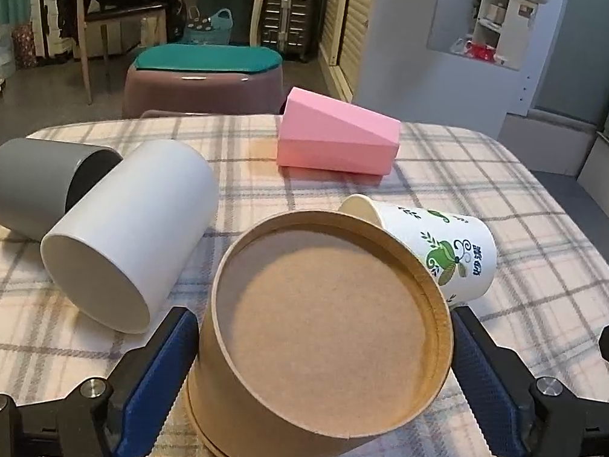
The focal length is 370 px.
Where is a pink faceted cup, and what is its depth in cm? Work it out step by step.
Location: (338, 144)
Edges: (278, 126), (399, 139)
Span in the image = √((399 - 278)² + (139 - 126)²) = 122 px
Real span ≈ 9.8 cm
Distance = focal length × real span / span in the image = 370 × 9.8 / 122 = 29.7 cm
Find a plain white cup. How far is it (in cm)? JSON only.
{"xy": [134, 235], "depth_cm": 15.4}
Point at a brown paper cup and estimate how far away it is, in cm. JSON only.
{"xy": [322, 343], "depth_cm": 10.3}
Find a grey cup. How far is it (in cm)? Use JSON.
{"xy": [37, 185], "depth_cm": 17.5}
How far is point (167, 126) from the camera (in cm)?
35.4
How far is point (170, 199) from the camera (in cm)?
18.2
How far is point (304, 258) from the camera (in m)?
0.119
